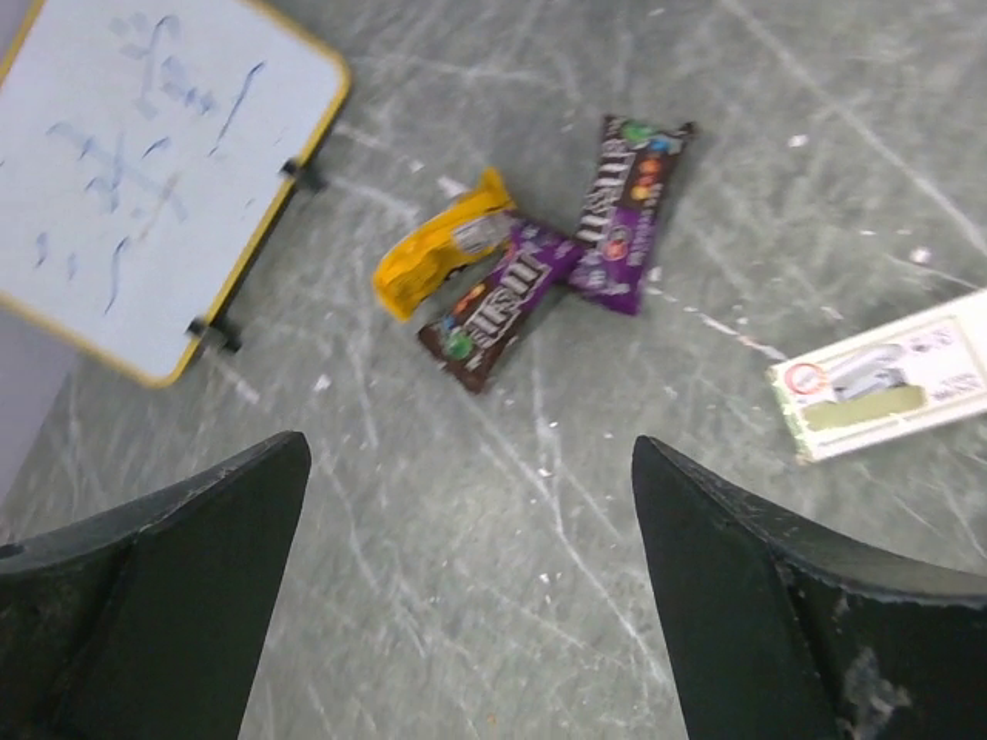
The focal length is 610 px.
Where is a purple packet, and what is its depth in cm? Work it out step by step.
Position in the image: (639, 154)
Endpoints: (593, 299), (649, 126)
Size in pixels = √((649 − 593)² + (299 − 126)²) = 182 px
Actual size ≈ 10.9 cm
Distance from the camera = focal length × actual size / size in pixels = 610 × 10.9 / 182 = 36.5 cm
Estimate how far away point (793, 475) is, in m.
0.34
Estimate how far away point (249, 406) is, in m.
0.49
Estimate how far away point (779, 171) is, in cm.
35.7
